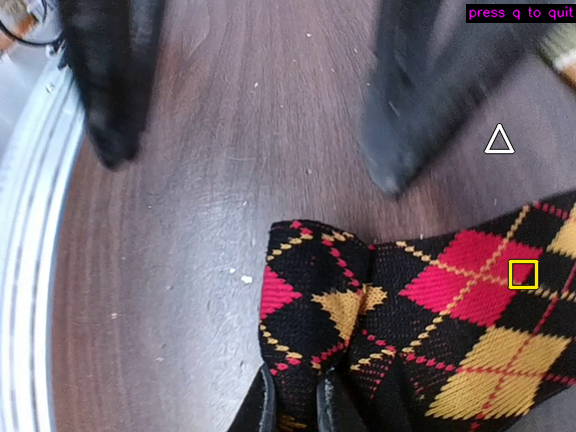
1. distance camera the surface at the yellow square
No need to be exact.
3 in
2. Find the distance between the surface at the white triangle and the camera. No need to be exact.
5 in
